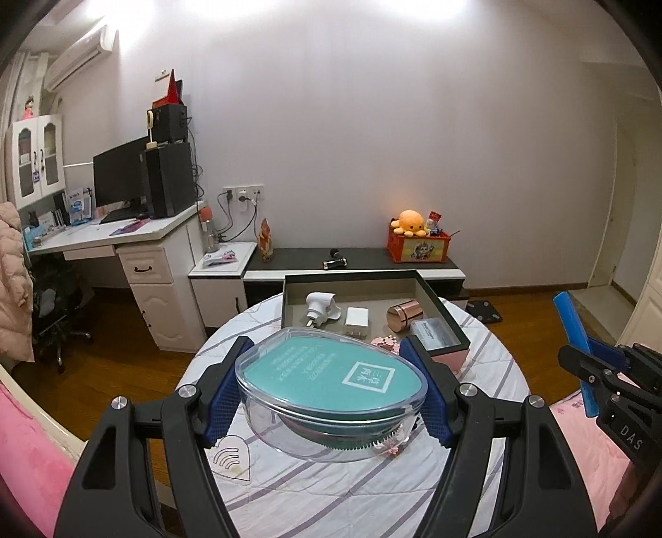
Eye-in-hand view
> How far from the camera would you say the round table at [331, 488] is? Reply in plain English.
I'd estimate 202 mm.
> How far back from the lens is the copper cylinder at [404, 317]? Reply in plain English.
About 415 mm from the camera.
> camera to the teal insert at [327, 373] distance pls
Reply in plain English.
Somewhere near 90 mm.
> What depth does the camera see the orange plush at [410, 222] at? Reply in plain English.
It's roughly 1282 mm from the lens.
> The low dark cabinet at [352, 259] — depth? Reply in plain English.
It's about 1400 mm away.
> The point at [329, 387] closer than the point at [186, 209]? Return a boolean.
True
